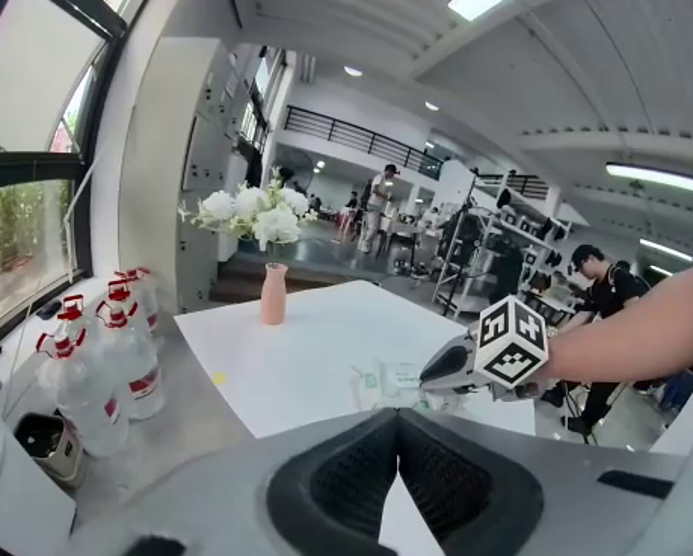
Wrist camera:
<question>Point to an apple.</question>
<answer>I can't spot any apple.</answer>
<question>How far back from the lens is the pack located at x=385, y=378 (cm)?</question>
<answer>I'd say 36.3cm.</answer>
